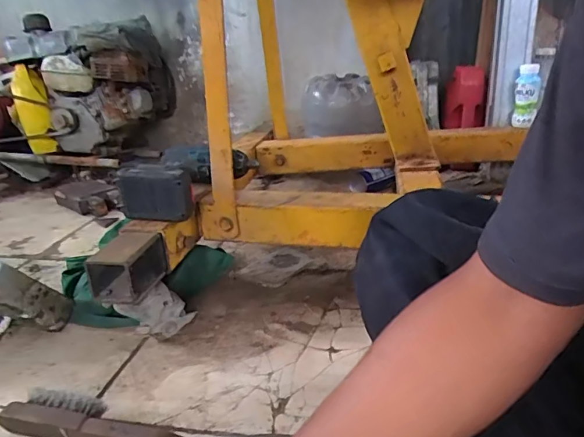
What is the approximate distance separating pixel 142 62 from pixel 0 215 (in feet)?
1.88

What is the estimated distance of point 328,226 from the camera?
0.73 meters

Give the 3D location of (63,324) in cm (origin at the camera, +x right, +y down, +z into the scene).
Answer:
(-35.8, 16.7, 73.3)

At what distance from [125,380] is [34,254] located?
0.55 m

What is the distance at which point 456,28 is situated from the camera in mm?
1528

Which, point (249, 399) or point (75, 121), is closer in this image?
point (249, 399)

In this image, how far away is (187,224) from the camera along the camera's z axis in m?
0.72

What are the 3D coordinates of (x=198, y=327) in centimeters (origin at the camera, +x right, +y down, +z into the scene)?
(-14.7, 17.2, 73.5)

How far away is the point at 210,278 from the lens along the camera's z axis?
2.670 ft

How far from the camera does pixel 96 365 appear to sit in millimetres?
658

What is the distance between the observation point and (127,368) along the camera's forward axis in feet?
2.12

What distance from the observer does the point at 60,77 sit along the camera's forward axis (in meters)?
1.35

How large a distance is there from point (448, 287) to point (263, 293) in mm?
519

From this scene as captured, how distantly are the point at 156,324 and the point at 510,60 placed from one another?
98.3 cm

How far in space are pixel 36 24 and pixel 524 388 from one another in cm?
143.2

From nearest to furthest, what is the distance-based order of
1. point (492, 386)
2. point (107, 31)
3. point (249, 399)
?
1. point (492, 386)
2. point (249, 399)
3. point (107, 31)

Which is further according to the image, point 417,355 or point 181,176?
point 181,176

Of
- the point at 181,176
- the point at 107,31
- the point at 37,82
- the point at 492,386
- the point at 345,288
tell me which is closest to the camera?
the point at 492,386

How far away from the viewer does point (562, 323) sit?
30.4 centimetres

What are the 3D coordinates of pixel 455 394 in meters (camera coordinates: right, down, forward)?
(0.109, 0.117, 0.310)

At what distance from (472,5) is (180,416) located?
1518 millimetres

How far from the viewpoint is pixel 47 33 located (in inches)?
51.03
